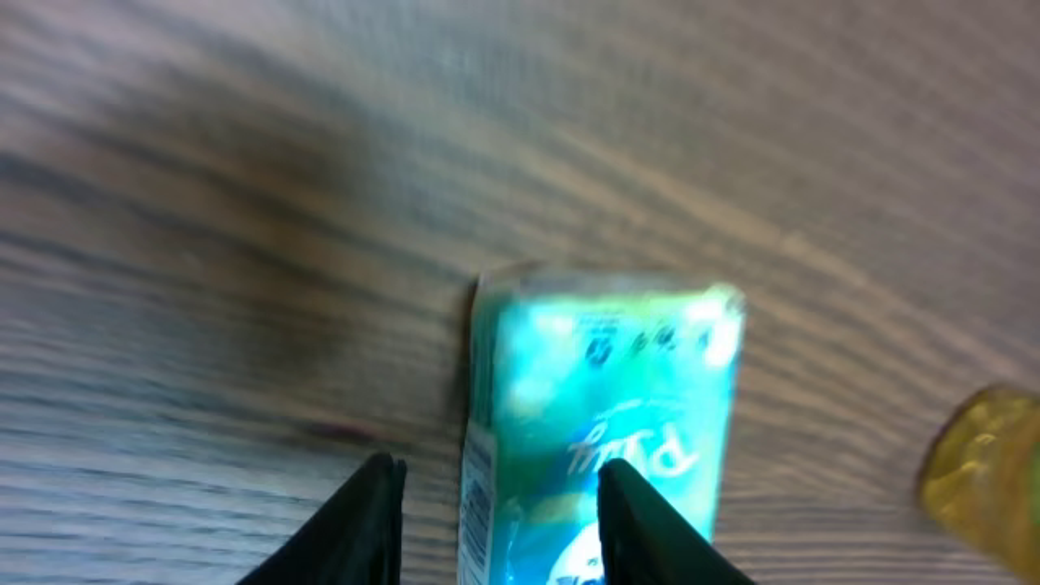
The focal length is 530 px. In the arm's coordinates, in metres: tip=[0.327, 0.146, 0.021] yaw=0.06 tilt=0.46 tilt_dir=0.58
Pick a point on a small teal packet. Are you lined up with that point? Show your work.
Small teal packet: pixel (605, 348)
Where the gripper would land: (514, 483)
Offset right in the image ≈ 0.016 m
Offset up in the image ≈ 0.024 m
Image right, in the arm's axes = (cos(yaw), sin(yaw)) = (cos(0.06), sin(0.06)) = (0.998, 0.060)
Image up, in the arm's axes = (-sin(yaw), cos(yaw)) = (-0.060, 0.998)
Move = offset right * image right + offset up * image up = 0.016 * (0.998, 0.060) + 0.024 * (-0.060, 0.998) = (0.015, 0.025) m
Goal = tip + move = (0.327, 0.146) + (0.015, 0.025) = (0.342, 0.171) m
Distance to move = sqrt(0.015^2 + 0.025^2) = 0.029 m
Lined up (within 0.02 m)? 0.029 >= 0.02, so no
